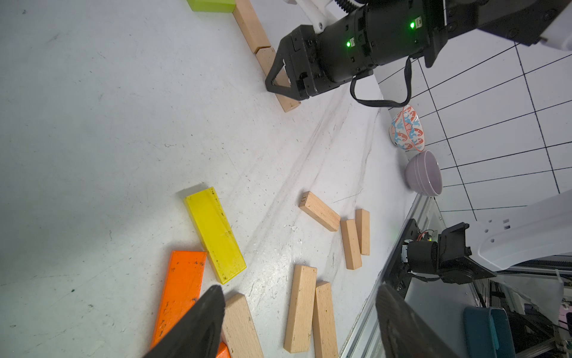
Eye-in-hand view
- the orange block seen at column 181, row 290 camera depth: 0.177 metres
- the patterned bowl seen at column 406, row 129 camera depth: 0.498 metres
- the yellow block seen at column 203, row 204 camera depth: 0.201 metres
